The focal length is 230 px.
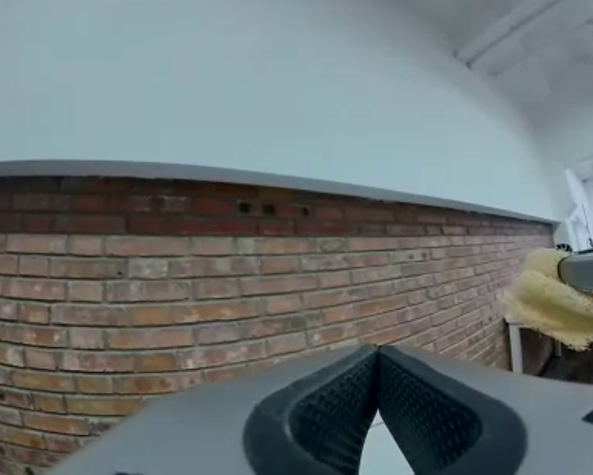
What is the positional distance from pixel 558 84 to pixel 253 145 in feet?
12.710

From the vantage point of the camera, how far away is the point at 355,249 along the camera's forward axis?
0.803 m

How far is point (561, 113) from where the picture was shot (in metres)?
1.457

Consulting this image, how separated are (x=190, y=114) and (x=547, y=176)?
3.385m

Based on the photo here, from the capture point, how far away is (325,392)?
7.6 centimetres

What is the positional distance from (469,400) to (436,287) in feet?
3.341

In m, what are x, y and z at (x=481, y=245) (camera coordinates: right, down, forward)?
(1.056, 0.057, 1.063)

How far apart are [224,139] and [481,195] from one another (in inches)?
47.53

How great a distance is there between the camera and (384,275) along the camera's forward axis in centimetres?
81.7

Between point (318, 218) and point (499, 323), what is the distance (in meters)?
1.280

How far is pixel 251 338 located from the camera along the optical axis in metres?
0.644

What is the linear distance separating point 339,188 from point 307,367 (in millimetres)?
686

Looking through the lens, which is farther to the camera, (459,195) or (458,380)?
(459,195)

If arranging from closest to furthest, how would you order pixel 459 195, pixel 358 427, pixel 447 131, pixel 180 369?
pixel 358 427 < pixel 180 369 < pixel 459 195 < pixel 447 131

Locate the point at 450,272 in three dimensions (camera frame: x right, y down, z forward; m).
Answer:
(0.719, 0.175, 0.934)

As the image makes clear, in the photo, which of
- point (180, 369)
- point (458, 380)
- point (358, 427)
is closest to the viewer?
point (458, 380)

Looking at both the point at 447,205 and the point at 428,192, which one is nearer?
the point at 428,192

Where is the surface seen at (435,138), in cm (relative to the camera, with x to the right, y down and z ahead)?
(62.2, -47.9, 89.9)

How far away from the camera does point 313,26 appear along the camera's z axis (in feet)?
2.567

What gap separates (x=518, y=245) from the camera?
1249 millimetres

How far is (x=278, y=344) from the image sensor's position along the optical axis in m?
0.660

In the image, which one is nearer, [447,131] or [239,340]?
[239,340]

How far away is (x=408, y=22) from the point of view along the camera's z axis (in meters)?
1.102
